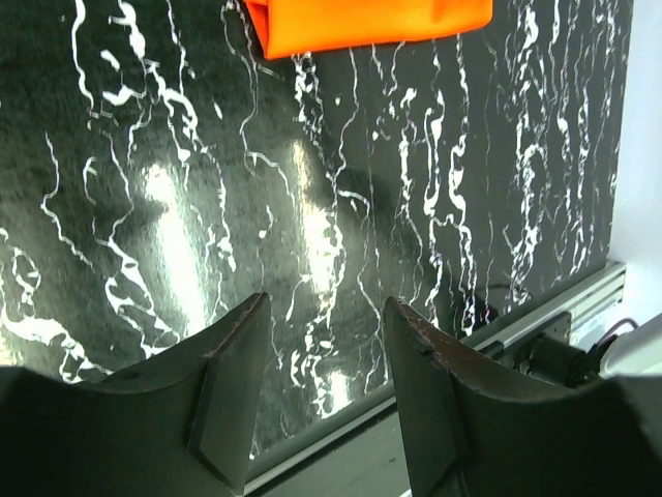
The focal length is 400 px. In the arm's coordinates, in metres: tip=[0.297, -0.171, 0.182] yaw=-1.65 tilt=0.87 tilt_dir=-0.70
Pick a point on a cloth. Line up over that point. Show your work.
Cloth: pixel (291, 26)
Spot straight below the gripper: (191, 238)
Error right in the image ≈ 0.066 m
Error up in the image ≈ 0.147 m
Image right, in the arm's axes = (cos(yaw), sin(yaw)) = (cos(-1.65), sin(-1.65)) = (-0.079, -0.997)
Image up, in the arm's axes = (-sin(yaw), cos(yaw)) = (0.997, -0.079)
Move = error right × image right + error up × image up = 0.066 × (-0.079, -0.997) + 0.147 × (0.997, -0.079) = (0.141, -0.077) m
New position = tip + move = (0.297, -0.171) + (0.141, -0.077) = (0.438, -0.248) m
Length of the move = √(0.141² + (-0.077)²) = 0.161 m
Already lined up (within 0.02 m)? 0.161 ≥ 0.02, so no
